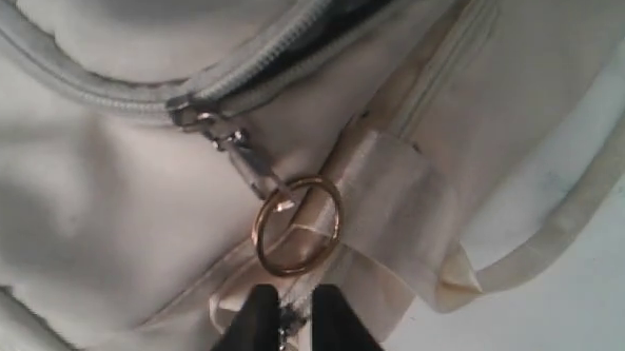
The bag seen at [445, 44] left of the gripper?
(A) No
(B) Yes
(A) No
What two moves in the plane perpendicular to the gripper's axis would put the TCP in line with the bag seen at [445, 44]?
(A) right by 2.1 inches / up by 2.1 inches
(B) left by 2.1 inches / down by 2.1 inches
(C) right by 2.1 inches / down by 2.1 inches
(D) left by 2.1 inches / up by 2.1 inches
(A) right by 2.1 inches / up by 2.1 inches
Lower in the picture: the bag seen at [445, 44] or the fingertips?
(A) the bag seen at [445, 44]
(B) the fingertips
(B) the fingertips
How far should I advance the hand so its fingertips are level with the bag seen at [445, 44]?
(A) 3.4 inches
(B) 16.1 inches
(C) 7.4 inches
(A) 3.4 inches
